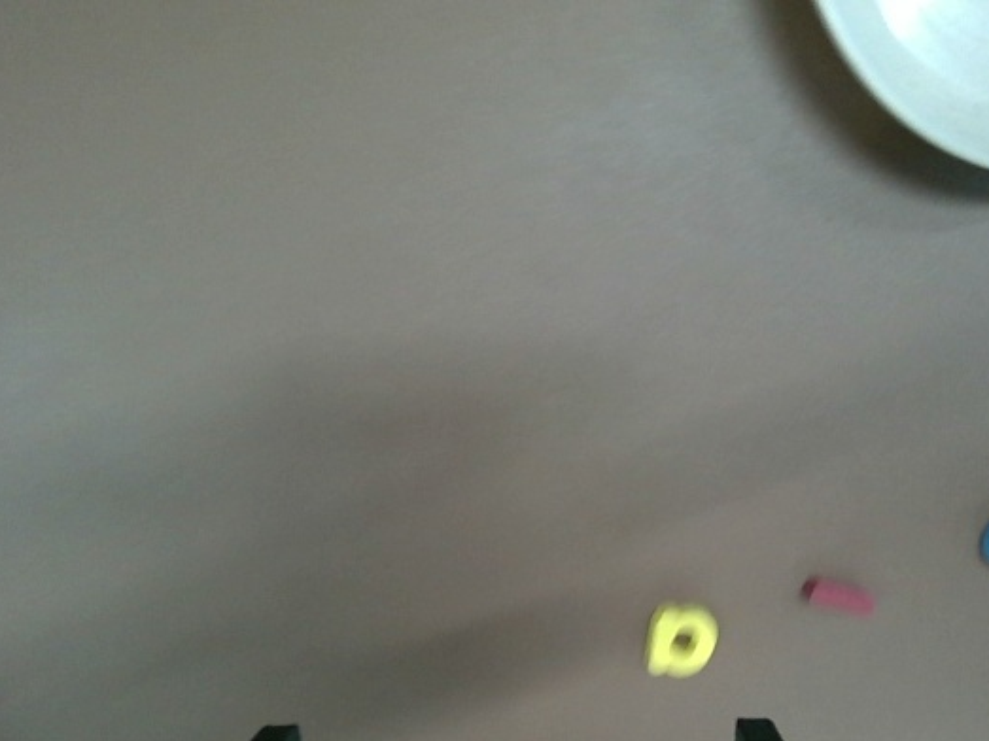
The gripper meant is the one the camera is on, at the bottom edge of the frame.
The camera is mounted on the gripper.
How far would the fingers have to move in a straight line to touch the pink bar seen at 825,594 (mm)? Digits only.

175

